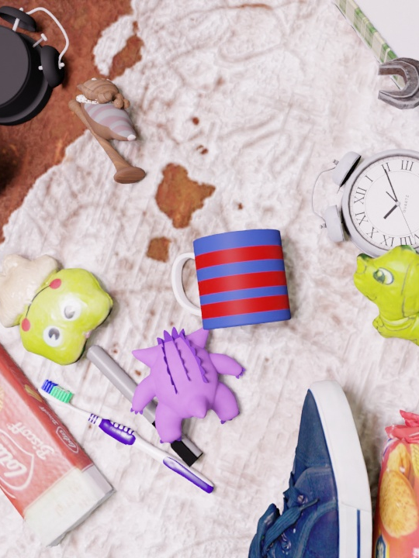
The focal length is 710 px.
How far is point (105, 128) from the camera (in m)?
0.63
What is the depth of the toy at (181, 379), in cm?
61.6
